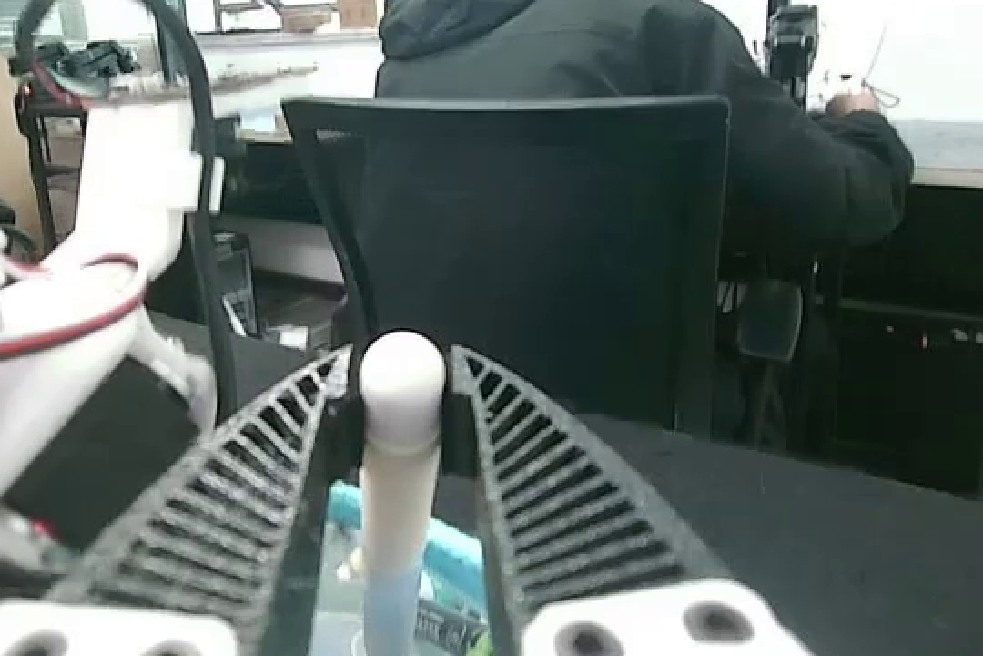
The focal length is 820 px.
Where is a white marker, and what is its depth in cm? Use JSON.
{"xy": [401, 441], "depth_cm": 12.6}
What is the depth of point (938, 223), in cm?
142.9
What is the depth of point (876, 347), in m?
1.448
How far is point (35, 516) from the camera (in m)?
0.159
